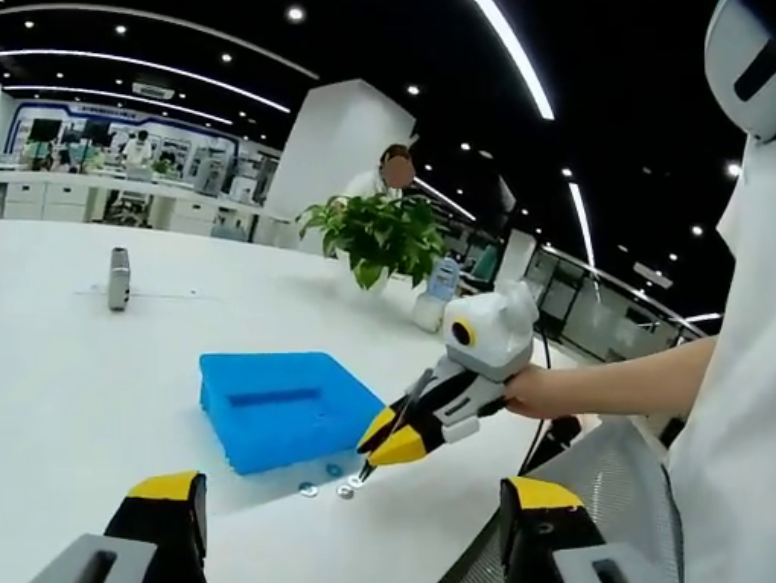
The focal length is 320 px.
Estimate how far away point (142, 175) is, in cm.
320.0
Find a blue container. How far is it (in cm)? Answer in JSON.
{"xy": [283, 408], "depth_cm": 34.4}
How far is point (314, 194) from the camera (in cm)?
281.1
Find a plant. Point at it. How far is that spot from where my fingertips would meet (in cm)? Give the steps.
Where the fingertips would meet: pixel (365, 473), depth ≈ 11.6 cm
Plant: pixel (388, 233), depth ≈ 72.8 cm
Forward = object depth − fingertip depth = 72.8 − 11.6 = 61.2 cm
Right of the fingertips ≈ 7.2 cm
Down from the fingertips ≈ -26.9 cm
Total distance = √(forward² + right² + down²) = √(61.2² + 7.2² + (-26.9)²) = 67.2 cm
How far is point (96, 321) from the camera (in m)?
0.33
